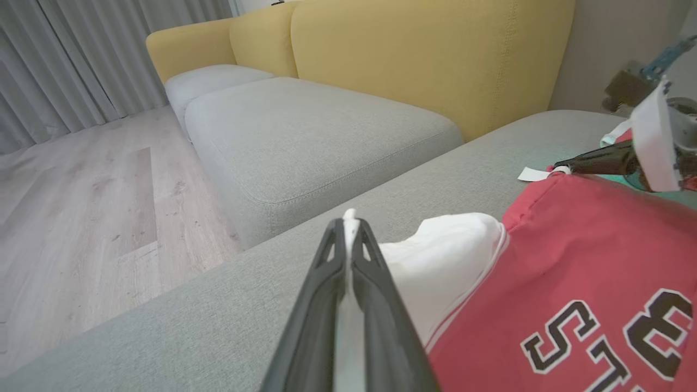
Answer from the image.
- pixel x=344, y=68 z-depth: 104.4 centimeters
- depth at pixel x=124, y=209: 116.8 centimeters
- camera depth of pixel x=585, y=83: 68.4 centimeters
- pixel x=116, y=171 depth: 153.1 centimeters
